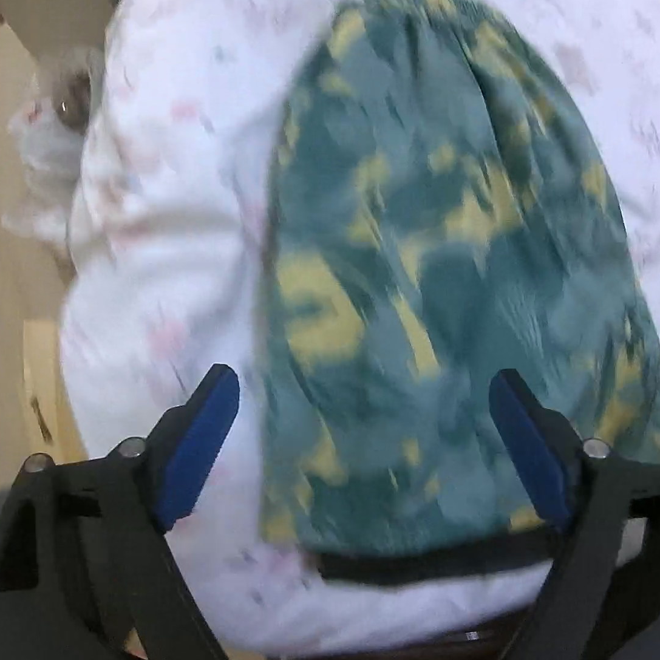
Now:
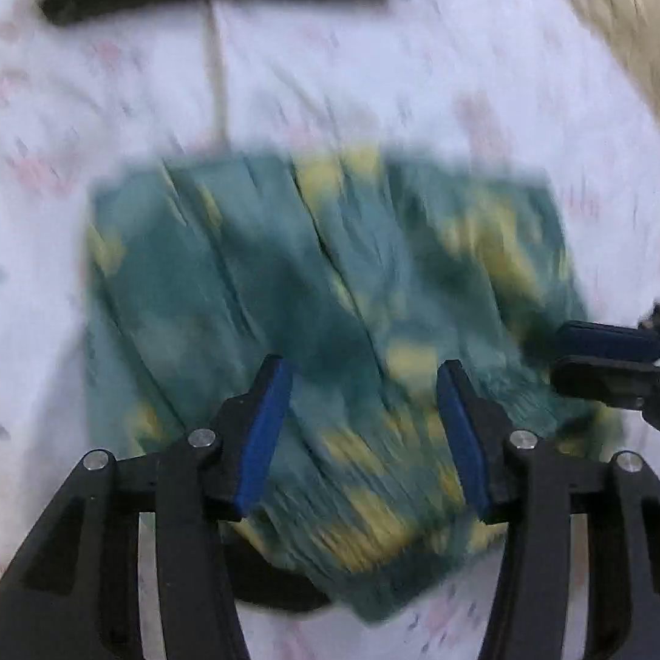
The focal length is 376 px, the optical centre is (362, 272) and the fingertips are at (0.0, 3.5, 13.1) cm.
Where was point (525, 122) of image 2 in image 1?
[609, 71]
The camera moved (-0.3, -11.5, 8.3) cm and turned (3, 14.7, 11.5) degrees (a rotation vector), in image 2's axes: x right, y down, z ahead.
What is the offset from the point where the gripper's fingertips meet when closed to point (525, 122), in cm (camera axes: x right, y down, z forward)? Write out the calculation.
Same point in image 1: (609, 71)
Lens distortion: too large to triangulate
Estimated depth: about 28.5 cm
Right of the camera: about 14.1 cm
Down from the camera: about -13.1 cm
From the fingertips = (right, down, depth) - fingertips = (14.1, -13.1, 28.5) - (0.0, 3.5, 13.1) = (14.1, -16.6, 15.4) cm
Would the fingertips close on that exact spot? no
